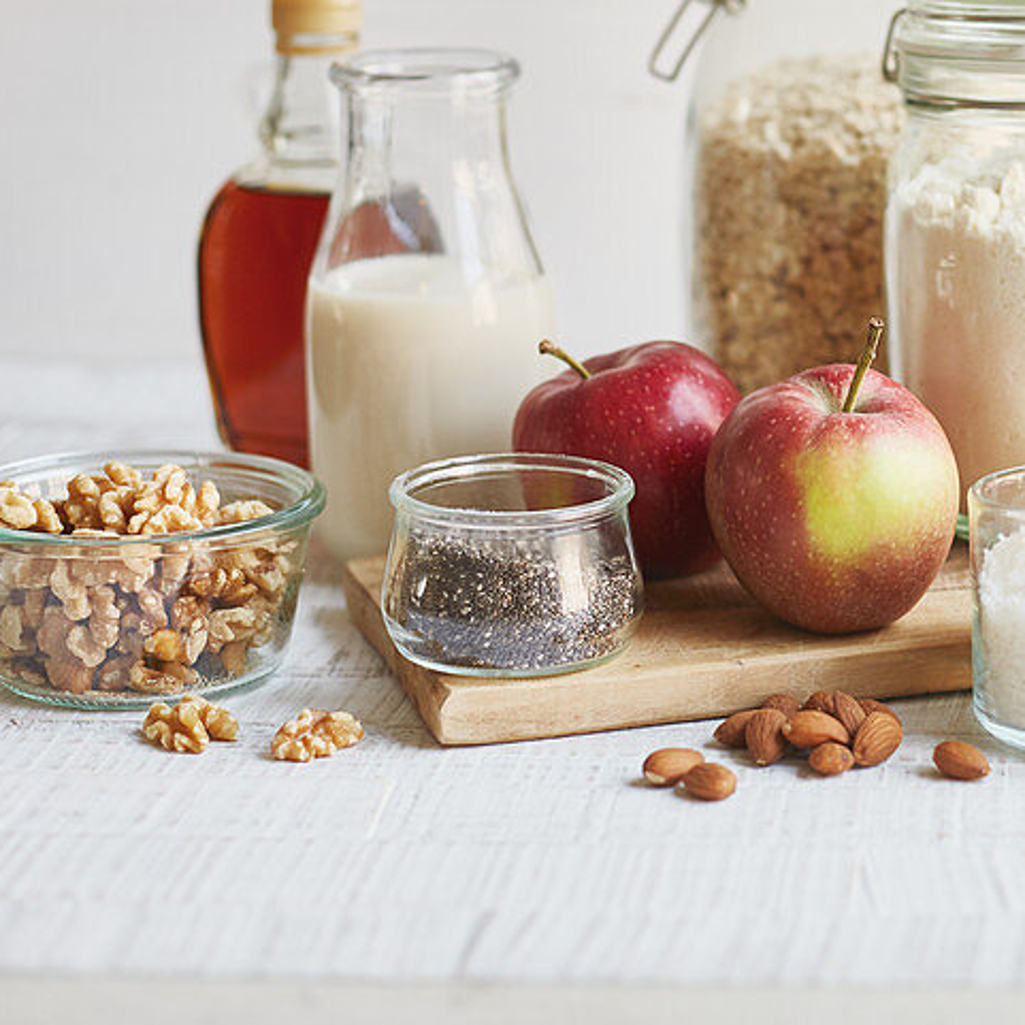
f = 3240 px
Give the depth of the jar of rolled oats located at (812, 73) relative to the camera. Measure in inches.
42.8 inches

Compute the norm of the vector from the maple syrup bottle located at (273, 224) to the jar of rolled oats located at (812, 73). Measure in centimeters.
18.9 centimeters

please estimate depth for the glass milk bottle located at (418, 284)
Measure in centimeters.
103.4 centimeters

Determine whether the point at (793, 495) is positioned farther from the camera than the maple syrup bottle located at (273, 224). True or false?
false

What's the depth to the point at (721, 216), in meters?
1.081 meters

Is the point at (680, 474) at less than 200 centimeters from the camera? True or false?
true

